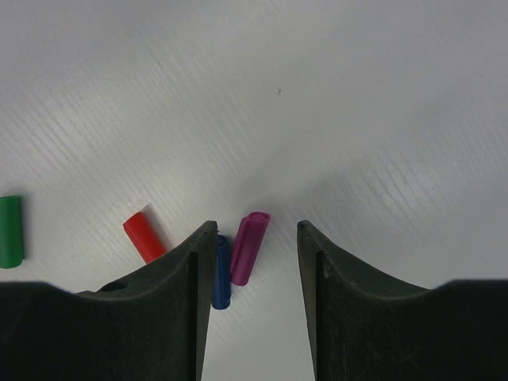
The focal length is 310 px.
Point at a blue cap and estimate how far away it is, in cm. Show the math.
Position in the image: (221, 299)
Opposite edges: (220, 309), (226, 238)
Size in pixels = √((226 − 220)² + (309 − 238)²) = 71 px
True size ≈ 4.1 cm
Depth = focal length × true size / size in pixels = 310 × 4.1 / 71 = 17.9 cm
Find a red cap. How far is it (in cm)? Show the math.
Position in the image: (138, 228)
Opposite edges: (133, 243), (154, 231)
Size in pixels = √((154 − 133)² + (243 − 231)²) = 24 px
True size ≈ 1.2 cm
Depth = focal length × true size / size in pixels = 310 × 1.2 / 24 = 15.5 cm
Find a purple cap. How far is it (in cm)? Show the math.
Position in the image: (252, 225)
Opposite edges: (233, 283), (258, 212)
Size in pixels = √((258 − 233)² + (283 − 212)²) = 75 px
True size ≈ 4.2 cm
Depth = focal length × true size / size in pixels = 310 × 4.2 / 75 = 17.4 cm
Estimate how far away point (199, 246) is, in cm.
10.9
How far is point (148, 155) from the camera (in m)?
0.164
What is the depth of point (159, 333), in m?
0.065
